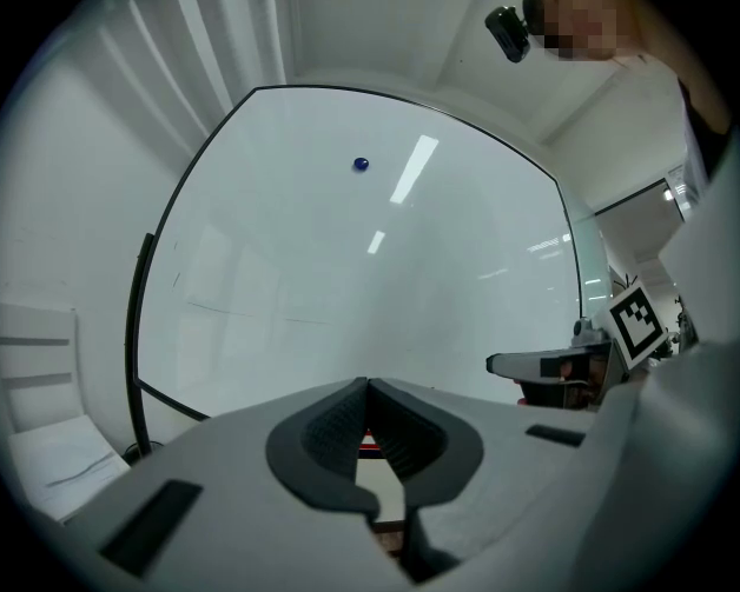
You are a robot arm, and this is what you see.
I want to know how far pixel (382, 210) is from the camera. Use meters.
0.310 meters.
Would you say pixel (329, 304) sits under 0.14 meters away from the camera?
No.
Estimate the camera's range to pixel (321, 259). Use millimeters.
282 millimeters.
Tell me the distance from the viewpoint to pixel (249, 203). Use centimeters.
27.5 centimeters.
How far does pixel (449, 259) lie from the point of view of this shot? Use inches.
12.6 inches.
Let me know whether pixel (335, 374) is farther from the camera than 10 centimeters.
Yes.
